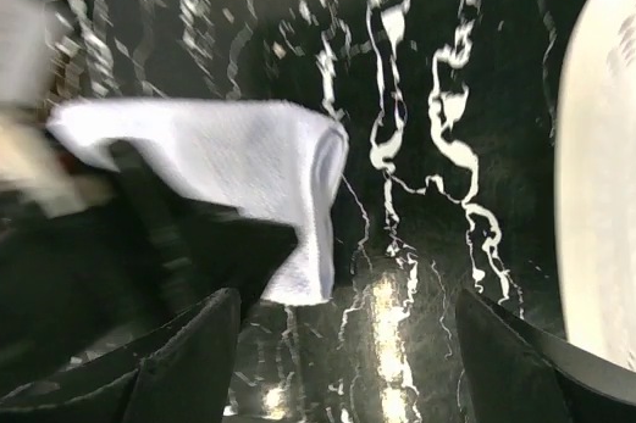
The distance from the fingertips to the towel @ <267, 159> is 18.4 cm.
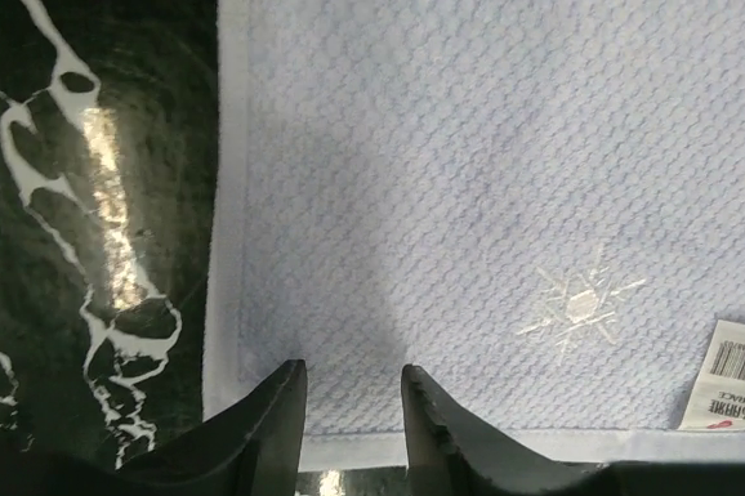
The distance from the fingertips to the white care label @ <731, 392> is 14.3 cm.
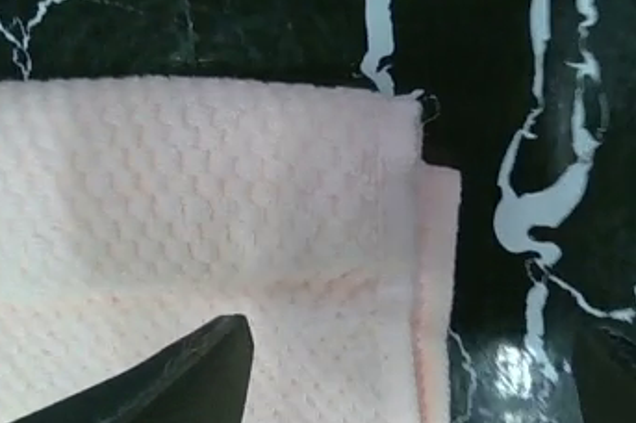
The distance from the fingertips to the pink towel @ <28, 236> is 8.5 cm.
